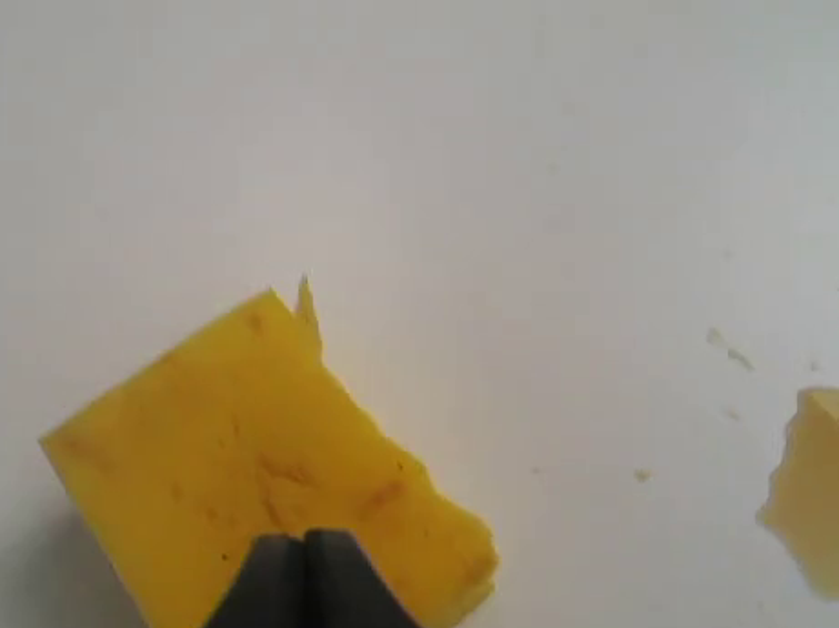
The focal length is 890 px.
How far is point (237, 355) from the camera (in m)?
0.296
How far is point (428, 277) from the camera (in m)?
0.366
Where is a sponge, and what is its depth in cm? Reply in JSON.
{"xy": [244, 455], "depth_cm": 28.4}
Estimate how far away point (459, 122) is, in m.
0.392
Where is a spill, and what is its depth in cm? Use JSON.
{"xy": [832, 492], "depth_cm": 31.0}
